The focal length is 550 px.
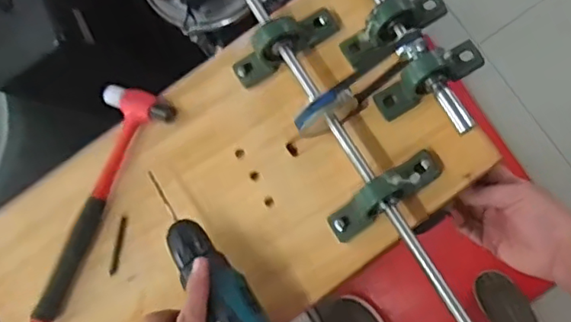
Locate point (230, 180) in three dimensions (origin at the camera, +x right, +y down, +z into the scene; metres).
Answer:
(-0.052, 0.019, 0.625)

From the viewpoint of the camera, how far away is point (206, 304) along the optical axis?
1.727 ft

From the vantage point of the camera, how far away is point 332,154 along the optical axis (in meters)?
0.600

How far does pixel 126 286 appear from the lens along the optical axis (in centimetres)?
65.4

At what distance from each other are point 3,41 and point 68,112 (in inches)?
7.10

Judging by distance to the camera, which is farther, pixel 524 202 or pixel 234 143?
pixel 234 143

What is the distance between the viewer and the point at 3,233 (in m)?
0.721

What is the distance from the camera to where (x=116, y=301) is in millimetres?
653

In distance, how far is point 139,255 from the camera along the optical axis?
2.151 ft

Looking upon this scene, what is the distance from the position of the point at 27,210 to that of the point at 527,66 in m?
1.101

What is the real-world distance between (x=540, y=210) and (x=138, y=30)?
3.037 ft

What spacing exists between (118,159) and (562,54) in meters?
1.057

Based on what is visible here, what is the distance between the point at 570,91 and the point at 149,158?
41.13 inches

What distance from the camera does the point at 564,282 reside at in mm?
500

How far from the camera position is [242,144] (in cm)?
62.9

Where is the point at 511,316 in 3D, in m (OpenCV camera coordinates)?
(0.540, 0.374, 1.268)

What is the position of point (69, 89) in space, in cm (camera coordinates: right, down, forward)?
(-38.8, -14.1, 116.3)

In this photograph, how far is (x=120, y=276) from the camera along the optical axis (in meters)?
0.656

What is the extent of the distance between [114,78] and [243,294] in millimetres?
728

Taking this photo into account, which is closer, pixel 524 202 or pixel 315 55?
pixel 524 202
